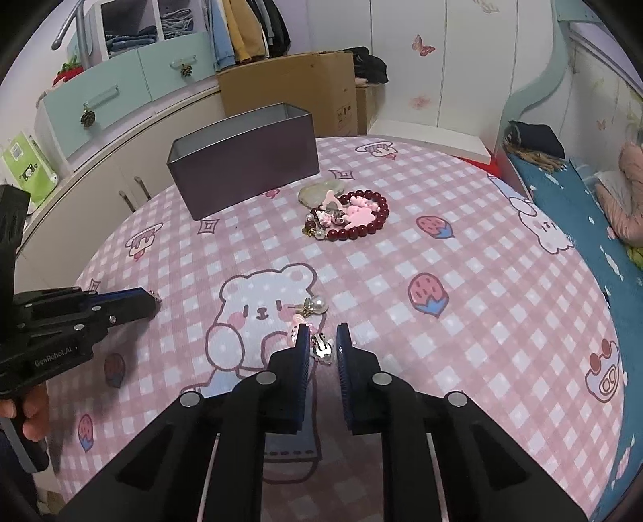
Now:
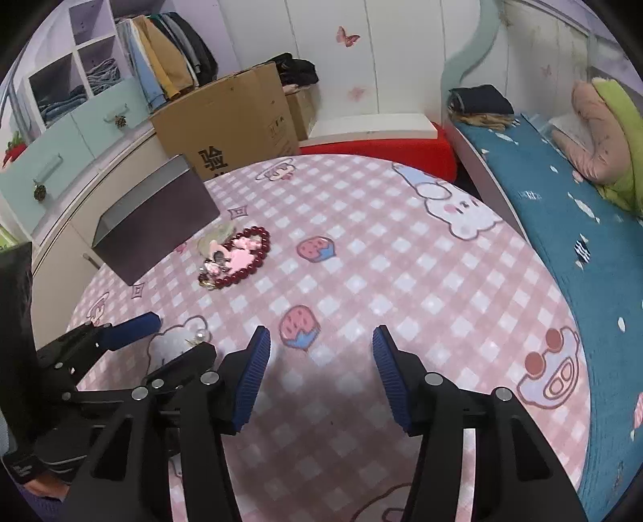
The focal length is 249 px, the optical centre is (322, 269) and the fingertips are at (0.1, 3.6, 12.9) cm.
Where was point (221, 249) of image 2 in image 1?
[336, 202]
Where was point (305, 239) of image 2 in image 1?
[423, 216]
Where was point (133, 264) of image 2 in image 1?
[209, 197]
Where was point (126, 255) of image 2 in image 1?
[202, 185]
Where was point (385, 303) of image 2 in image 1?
[500, 288]
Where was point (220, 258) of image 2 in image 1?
[333, 210]
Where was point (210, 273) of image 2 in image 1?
[322, 223]
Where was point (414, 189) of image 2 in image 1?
[508, 200]
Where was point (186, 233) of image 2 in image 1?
[280, 180]
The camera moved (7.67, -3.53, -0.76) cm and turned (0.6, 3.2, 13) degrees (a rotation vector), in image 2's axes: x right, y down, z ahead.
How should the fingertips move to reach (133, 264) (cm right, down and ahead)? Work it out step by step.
Same point in image 1: (209, 197)
Lens distortion: too large to triangulate
Depth by eye: about 21.7 cm
Right of the camera: about -20.9 cm
Down from the camera: about -0.5 cm
Offset = (right, down, depth) - fingertips = (-20.9, -0.5, 21.7) - (0.1, 3.6, 12.9) = (-21.0, -4.1, 8.8) cm
Between the fingers? no
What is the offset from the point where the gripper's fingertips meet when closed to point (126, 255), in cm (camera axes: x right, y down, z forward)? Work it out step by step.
Same point in image 1: (202, 185)
Lens distortion: too large to triangulate
Depth by eye: about 20.5 cm
Right of the camera: about -21.0 cm
Down from the camera: about -1.5 cm
Offset = (right, down, depth) - fingertips = (-21.0, -1.5, 20.5) - (0.1, 3.6, 12.9) = (-21.1, -5.1, 7.6) cm
Between the fingers? no
